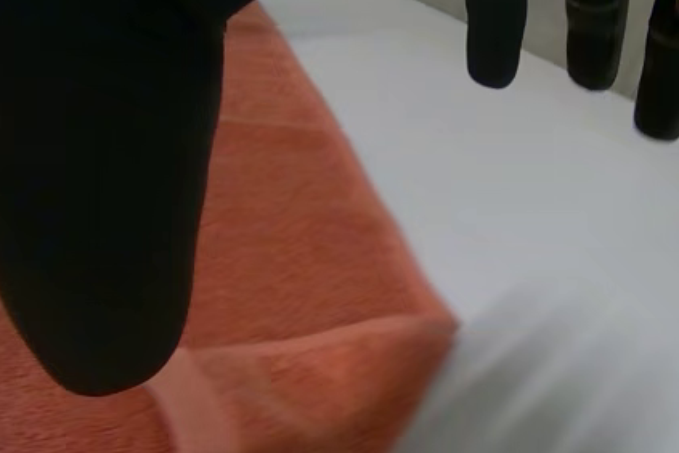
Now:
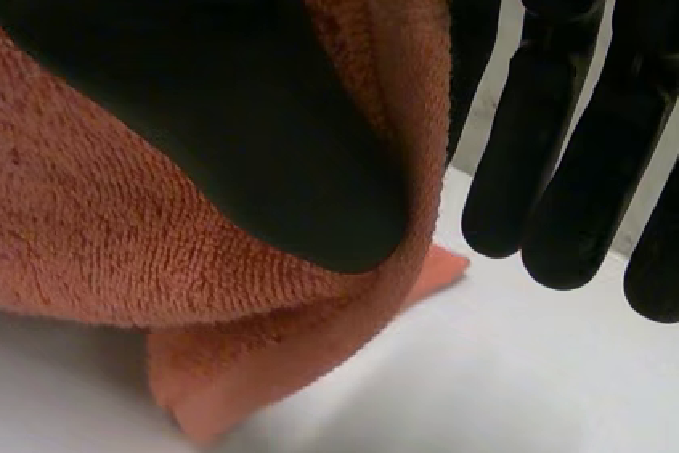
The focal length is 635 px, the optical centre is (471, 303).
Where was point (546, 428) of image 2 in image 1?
out of view
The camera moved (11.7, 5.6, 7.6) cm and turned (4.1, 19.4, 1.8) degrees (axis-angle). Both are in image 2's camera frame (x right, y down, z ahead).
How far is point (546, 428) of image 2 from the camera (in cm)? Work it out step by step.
Match in image 1: out of view, so can't triangulate
Depth ≈ 28.1 cm
